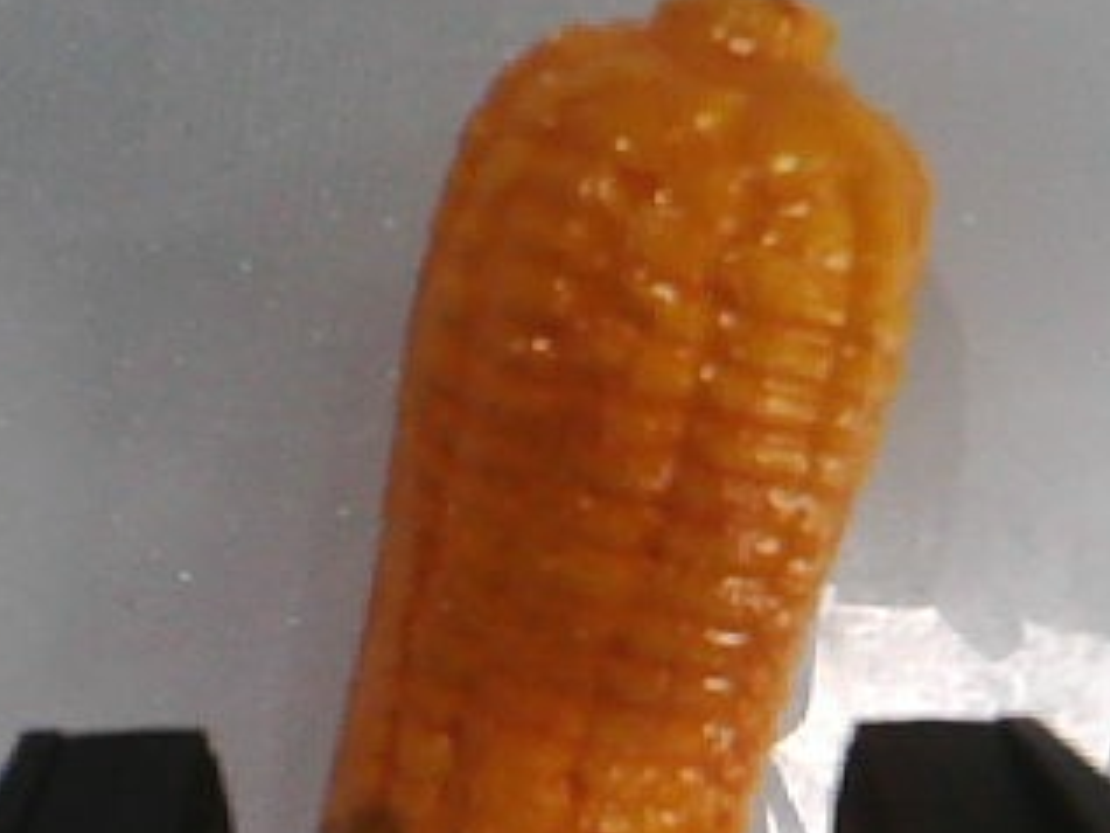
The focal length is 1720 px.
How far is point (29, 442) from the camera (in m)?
0.186
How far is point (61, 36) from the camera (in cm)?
17.9
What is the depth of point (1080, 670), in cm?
17.8
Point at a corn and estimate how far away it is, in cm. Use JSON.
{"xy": [681, 229], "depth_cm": 13.2}
